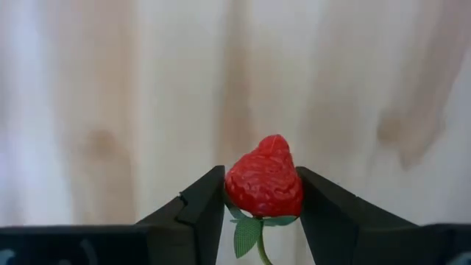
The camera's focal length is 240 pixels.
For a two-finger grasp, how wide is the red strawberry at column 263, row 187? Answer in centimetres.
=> 2.7 cm
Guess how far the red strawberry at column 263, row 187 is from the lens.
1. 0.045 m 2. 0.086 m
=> 2
